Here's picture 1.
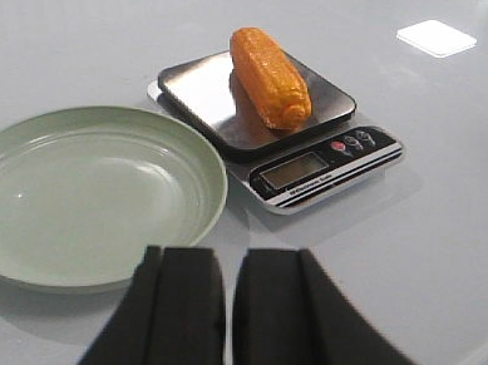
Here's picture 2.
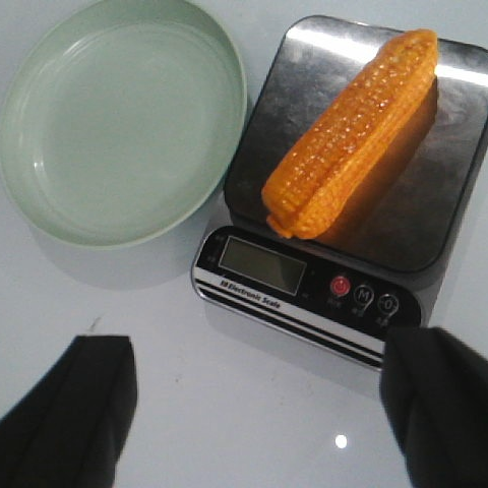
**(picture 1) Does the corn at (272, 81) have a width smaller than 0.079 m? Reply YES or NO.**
YES

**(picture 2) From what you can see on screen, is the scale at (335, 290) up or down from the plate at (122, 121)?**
Down

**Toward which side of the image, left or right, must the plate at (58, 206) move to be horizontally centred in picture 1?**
Right

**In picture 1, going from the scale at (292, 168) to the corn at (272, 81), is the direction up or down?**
Up

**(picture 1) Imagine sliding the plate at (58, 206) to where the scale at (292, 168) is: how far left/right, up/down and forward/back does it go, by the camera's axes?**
Right: 0.175 m / up: 0.027 m / forward: 0.026 m

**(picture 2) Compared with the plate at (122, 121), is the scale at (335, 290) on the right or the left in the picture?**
Right

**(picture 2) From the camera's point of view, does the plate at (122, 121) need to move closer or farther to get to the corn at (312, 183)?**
Closer

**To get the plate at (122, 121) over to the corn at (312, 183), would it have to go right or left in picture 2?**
Right

